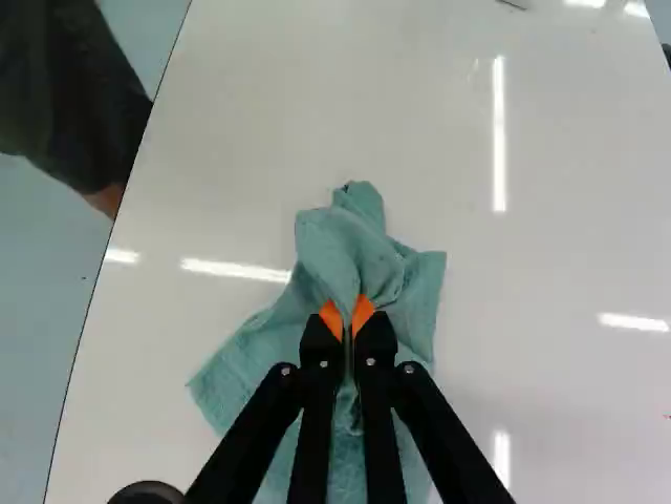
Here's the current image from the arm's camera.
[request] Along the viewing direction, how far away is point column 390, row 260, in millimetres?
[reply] 202
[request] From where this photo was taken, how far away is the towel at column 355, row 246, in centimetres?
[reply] 20.1
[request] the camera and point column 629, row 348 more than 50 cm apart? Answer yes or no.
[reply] no
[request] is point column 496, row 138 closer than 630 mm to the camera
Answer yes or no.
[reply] yes
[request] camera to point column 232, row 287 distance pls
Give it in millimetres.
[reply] 219
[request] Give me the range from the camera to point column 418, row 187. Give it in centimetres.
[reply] 24.2
